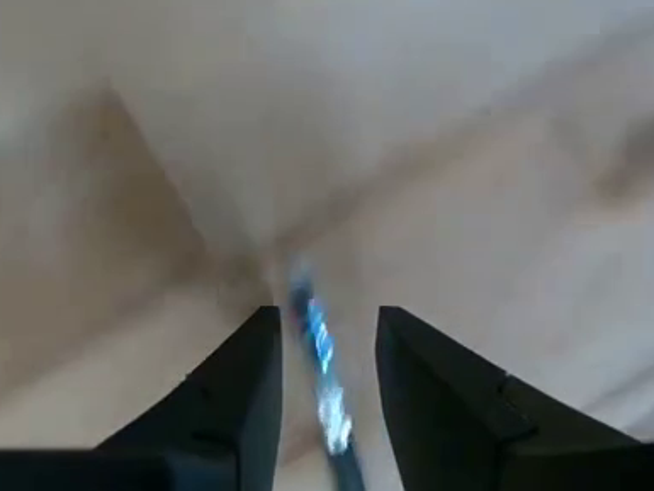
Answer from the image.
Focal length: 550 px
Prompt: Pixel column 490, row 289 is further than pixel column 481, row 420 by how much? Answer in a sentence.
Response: The camera's distance to pixel column 490, row 289 is greater than its distance to pixel column 481, row 420 by 6.5cm.

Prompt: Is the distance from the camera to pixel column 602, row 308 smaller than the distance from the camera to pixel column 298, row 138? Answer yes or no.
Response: no

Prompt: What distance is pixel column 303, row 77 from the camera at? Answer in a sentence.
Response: In camera coordinates, pixel column 303, row 77 has a depth of 10.3cm.

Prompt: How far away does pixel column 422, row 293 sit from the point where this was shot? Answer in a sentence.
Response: Relative to the camera, pixel column 422, row 293 sits at a depth of 12.4cm.

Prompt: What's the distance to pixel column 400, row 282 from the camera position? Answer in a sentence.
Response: In this image, the depth of pixel column 400, row 282 is roughly 12.2cm.

